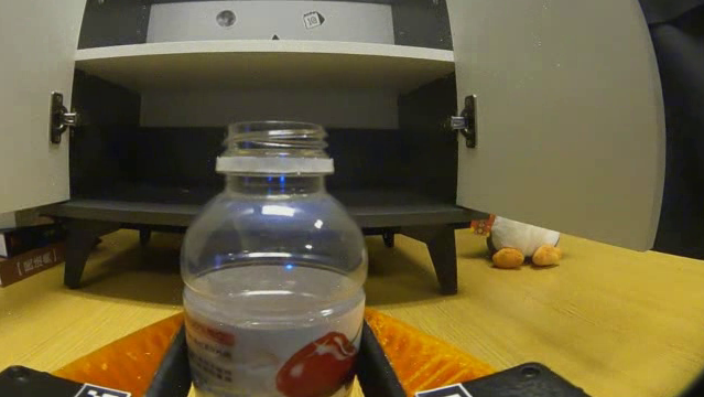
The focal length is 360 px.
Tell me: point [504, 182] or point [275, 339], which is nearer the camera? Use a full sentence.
When point [504, 182] and point [275, 339] are compared by distance to the camera, the closer is point [275, 339].

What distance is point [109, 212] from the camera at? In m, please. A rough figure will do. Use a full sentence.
The camera depth at point [109, 212] is 0.31 m.

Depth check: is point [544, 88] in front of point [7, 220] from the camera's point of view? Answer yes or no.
yes

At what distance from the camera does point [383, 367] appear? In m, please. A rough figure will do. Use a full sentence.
The z-distance from the camera to point [383, 367] is 0.10 m.

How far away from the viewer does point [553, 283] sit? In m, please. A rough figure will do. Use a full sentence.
From the viewpoint of this photo, point [553, 283] is 0.44 m away.

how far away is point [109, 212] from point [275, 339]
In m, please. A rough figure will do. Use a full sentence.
The estimated distance from point [109, 212] to point [275, 339] is 0.32 m.

